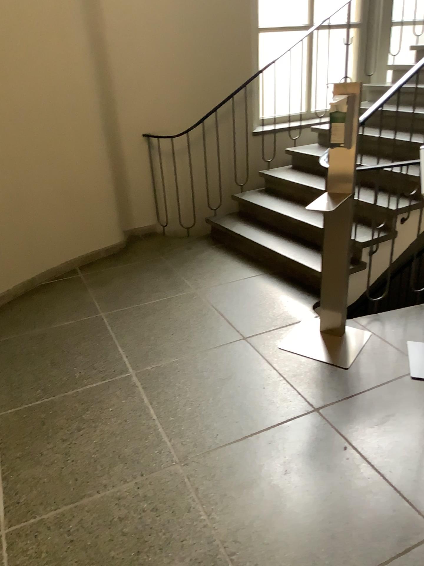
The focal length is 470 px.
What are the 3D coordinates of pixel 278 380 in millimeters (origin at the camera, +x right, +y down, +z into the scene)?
(340, 523, 2367)

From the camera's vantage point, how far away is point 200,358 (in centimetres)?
258

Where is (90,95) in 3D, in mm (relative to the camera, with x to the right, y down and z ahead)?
(-932, -1403, 3617)

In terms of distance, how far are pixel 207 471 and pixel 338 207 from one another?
1.39 metres

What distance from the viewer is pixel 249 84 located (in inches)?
179

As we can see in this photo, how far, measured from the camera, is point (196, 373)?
245cm

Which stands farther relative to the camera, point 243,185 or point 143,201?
point 243,185

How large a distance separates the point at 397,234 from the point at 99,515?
8.34 feet

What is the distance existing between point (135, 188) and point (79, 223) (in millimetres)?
720

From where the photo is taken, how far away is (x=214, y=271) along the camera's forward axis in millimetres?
3631

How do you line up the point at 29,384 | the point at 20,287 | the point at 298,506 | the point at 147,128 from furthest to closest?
the point at 147,128
the point at 20,287
the point at 29,384
the point at 298,506

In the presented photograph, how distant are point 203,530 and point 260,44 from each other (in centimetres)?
435

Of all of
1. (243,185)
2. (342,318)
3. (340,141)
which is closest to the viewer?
(340,141)

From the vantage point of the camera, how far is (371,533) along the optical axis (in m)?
1.59

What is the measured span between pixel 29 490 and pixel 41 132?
247cm

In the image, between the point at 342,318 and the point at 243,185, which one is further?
the point at 243,185

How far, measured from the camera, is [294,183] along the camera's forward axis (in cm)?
416

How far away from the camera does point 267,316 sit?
296cm

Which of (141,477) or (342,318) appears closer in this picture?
(141,477)

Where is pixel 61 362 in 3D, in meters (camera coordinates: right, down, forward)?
(-0.83, 0.48, 2.61)

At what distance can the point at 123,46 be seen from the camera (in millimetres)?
3834

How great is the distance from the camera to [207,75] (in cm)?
427

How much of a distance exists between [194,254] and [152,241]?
0.57 meters
